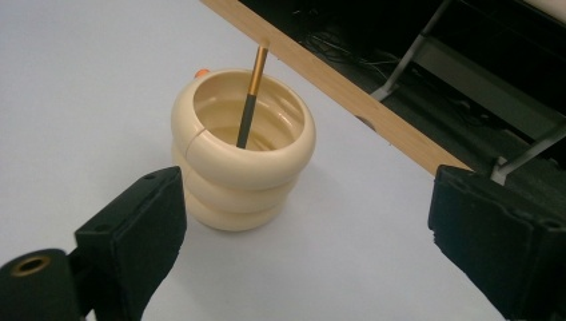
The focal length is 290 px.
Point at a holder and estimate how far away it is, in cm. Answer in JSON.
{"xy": [243, 161], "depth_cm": 17.7}
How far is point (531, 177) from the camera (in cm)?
164.1
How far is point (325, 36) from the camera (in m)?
1.940
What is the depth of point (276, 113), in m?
0.251
